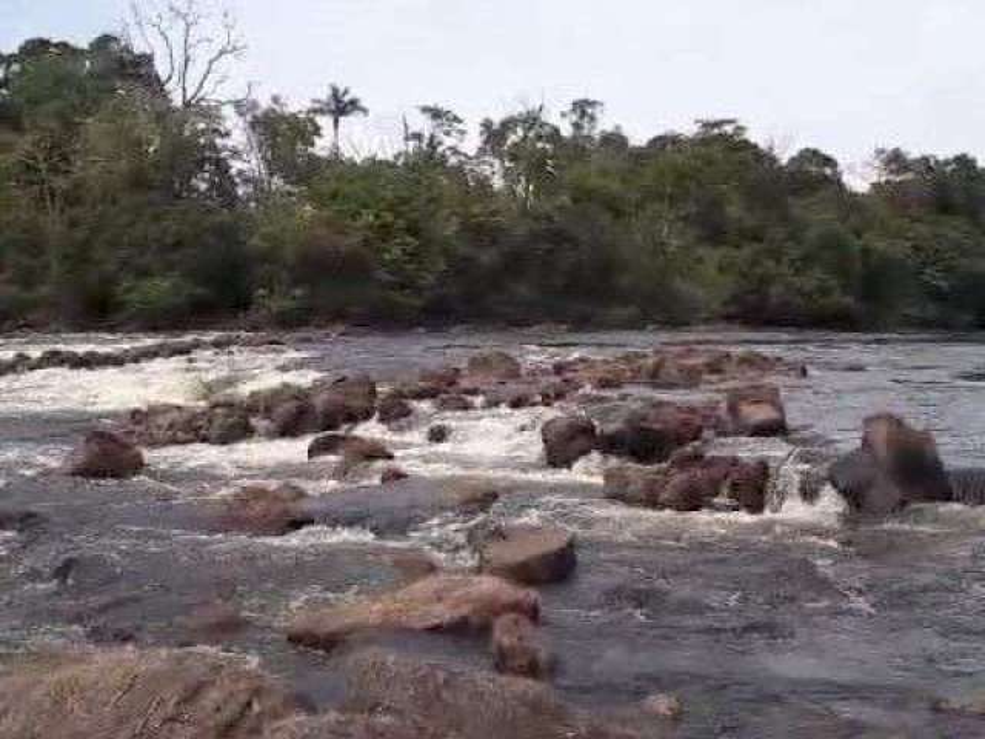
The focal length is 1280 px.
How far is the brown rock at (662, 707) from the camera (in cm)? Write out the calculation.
Edge pixels: (642, 701), (681, 709)
True span ≈ 21.3 cm
Apparent span = sqrt((681 - 642)^2 + (709 - 701)^2) = 40 px
Distance = focal length * true span / apparent span = 1280 * 21.3 / 40 = 681.6 cm
